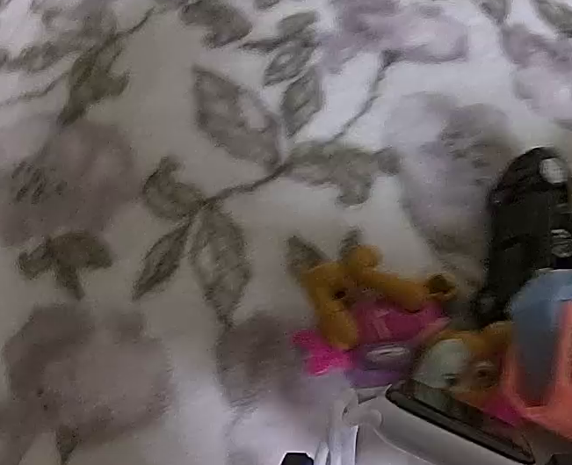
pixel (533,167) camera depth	7.1 in
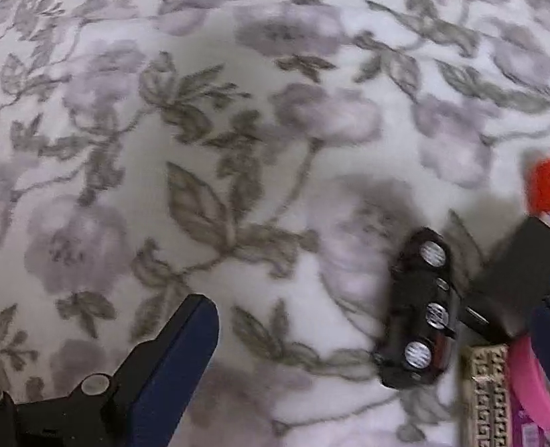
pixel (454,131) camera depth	8.7 in
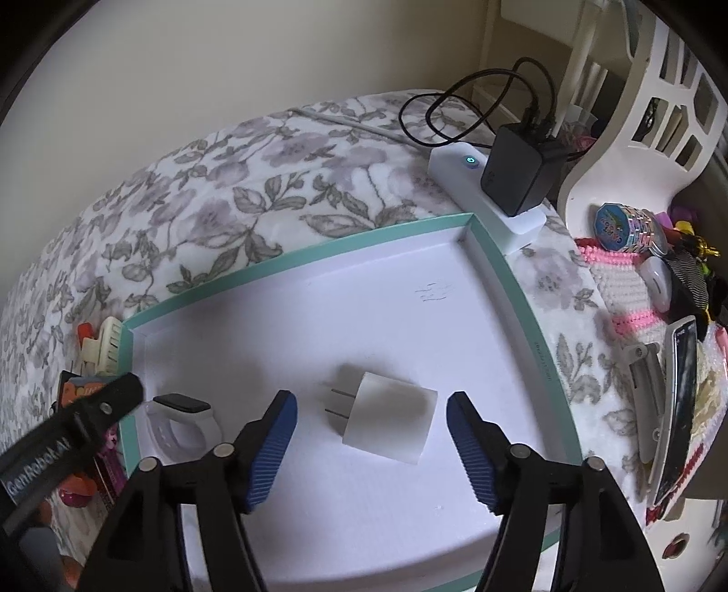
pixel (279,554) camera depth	5.0 in
